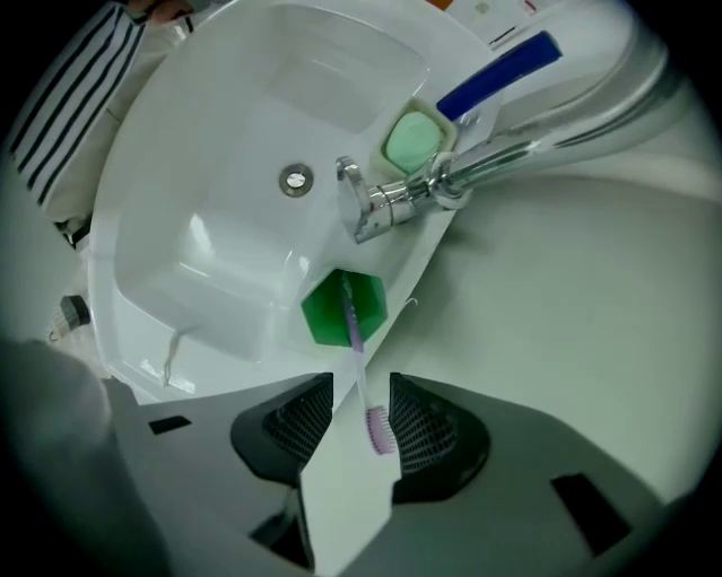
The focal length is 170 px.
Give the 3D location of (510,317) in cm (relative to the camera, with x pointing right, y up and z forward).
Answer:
(20.6, -4.0, 18.9)

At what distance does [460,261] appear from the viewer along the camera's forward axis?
0.965ft

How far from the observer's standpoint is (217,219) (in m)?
0.260

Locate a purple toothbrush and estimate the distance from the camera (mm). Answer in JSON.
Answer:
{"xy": [358, 344], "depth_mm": 133}

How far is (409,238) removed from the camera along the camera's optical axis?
0.628 ft

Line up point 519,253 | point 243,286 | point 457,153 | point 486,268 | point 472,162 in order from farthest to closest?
point 243,286
point 486,268
point 519,253
point 457,153
point 472,162

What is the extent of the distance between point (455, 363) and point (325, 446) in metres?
0.430

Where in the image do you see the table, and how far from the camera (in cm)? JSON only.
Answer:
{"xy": [394, 260], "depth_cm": 19.7}

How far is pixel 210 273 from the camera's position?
27.6 centimetres

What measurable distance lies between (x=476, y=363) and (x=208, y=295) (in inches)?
18.55

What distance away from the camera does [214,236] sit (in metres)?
0.265

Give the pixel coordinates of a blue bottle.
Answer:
(496, 70)

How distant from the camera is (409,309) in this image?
35.1cm

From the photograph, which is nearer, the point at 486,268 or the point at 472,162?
the point at 472,162

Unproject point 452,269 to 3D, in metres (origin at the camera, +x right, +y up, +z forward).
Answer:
(0.175, 0.037, 0.303)

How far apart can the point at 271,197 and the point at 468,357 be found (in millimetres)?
430

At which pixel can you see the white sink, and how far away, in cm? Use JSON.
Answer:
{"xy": [214, 215], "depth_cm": 25.6}

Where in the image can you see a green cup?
(324, 316)

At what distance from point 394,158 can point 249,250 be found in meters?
0.291

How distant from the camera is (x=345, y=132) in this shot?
0.263 meters

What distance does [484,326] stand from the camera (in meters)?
0.218

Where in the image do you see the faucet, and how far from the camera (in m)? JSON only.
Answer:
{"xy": [389, 203], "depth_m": 0.122}

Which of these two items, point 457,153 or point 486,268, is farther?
point 486,268
